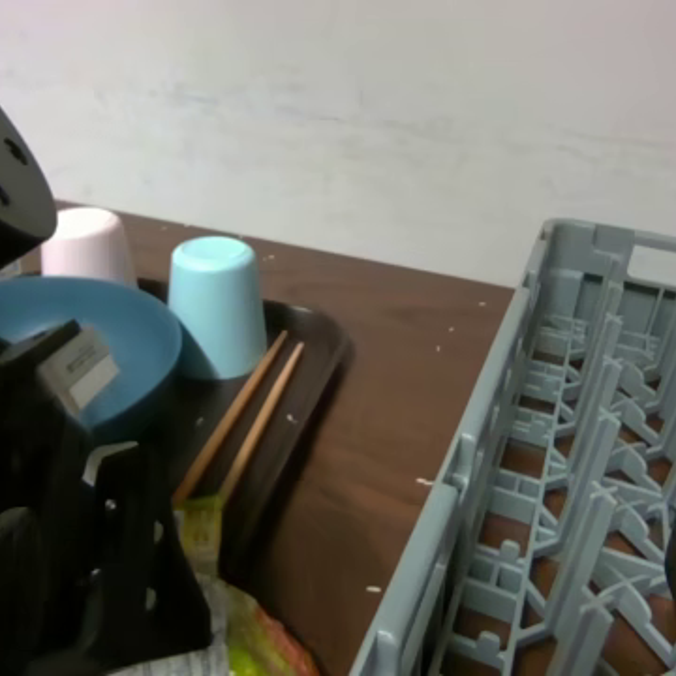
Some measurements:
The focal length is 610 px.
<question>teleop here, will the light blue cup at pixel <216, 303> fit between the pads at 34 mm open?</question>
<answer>no</answer>
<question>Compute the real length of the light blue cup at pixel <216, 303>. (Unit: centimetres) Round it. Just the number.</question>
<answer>10</answer>
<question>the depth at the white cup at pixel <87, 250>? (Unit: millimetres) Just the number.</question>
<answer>442</answer>
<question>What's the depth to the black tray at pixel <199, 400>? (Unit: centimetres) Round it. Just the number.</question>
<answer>41</answer>
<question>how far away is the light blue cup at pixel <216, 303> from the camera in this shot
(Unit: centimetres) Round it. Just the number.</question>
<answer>41</answer>
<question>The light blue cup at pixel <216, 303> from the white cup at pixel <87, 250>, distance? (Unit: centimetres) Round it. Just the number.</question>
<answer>12</answer>
